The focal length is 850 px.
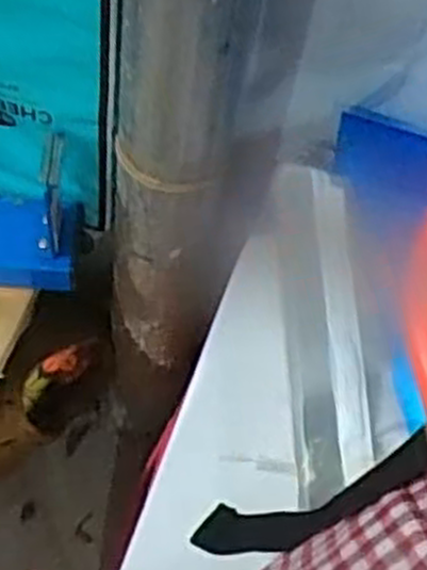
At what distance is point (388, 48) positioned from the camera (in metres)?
0.535

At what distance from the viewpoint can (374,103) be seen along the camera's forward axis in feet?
1.869

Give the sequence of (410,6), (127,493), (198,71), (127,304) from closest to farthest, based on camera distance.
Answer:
(198,71) → (410,6) → (127,304) → (127,493)

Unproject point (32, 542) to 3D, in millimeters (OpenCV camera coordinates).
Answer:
(-171, 241, 831)

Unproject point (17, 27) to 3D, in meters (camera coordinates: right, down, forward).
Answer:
(-0.112, -0.147, 0.472)

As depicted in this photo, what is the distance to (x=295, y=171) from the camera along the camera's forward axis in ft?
1.850

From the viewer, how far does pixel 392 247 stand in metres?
0.552

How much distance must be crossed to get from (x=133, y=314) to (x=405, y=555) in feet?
1.317

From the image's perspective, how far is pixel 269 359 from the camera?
1.758 feet

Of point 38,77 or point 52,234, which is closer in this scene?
point 38,77

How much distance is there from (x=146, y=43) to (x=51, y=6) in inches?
2.62

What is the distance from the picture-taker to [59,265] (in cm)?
58.2

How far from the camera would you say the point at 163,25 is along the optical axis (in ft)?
1.401

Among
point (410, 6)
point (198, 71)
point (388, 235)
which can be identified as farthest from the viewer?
point (388, 235)

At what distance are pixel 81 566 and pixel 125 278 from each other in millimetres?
320

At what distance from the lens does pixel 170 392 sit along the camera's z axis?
0.829 metres

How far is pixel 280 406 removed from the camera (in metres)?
0.525

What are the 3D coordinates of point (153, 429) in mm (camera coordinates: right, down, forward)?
(-60, 144, 878)

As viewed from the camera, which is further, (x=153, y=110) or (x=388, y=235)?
(x=388, y=235)

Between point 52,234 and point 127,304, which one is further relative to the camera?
point 127,304

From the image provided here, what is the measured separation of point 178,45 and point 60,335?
0.374 meters

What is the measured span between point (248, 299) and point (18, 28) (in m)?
0.219

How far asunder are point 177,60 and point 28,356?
14.89 inches
